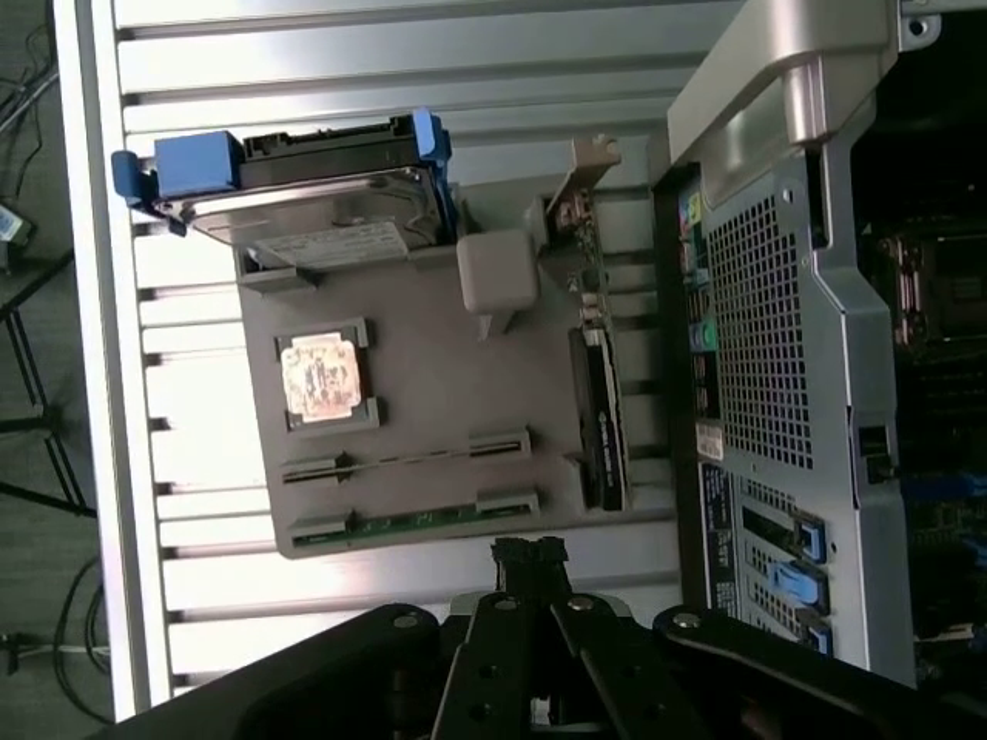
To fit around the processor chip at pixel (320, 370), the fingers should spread 4.3 centimetres.
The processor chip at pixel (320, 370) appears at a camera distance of 34.8 centimetres.
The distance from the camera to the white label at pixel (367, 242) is 29.6 centimetres.
